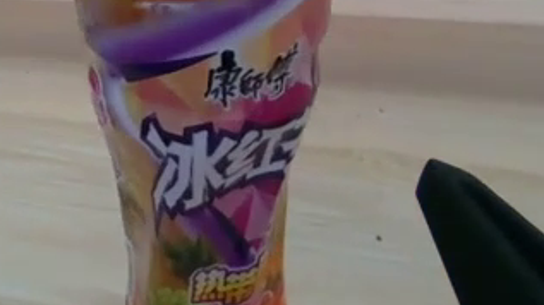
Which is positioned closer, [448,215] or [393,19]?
[448,215]

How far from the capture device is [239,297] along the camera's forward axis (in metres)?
0.174

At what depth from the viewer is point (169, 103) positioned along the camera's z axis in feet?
0.416

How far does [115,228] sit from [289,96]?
0.614ft

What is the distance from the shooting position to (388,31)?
499 millimetres

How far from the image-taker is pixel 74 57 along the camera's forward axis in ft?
1.515

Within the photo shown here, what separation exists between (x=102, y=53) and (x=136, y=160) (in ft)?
0.094

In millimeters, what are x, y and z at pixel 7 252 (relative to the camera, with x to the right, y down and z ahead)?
(-138, 52, 274)

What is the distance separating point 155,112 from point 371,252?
190 millimetres

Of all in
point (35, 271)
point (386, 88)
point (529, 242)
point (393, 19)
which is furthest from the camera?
point (393, 19)

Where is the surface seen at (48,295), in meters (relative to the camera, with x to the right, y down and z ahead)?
(-0.107, 0.069, 0.253)

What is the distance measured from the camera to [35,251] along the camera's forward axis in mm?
276

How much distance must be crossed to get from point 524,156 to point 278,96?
0.897 ft

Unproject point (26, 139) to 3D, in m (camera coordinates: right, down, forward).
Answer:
(-0.165, -0.010, 0.360)

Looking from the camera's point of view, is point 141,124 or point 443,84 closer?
point 141,124

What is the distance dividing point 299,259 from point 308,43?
17.1 cm

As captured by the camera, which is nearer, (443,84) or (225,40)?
(225,40)

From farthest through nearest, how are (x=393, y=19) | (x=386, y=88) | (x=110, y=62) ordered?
(x=393, y=19), (x=386, y=88), (x=110, y=62)

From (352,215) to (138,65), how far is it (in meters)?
0.212

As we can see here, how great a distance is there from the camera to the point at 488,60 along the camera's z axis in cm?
46.0

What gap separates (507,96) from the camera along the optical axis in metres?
0.420

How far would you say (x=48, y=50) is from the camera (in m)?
0.471

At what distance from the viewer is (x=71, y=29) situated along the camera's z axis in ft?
1.665
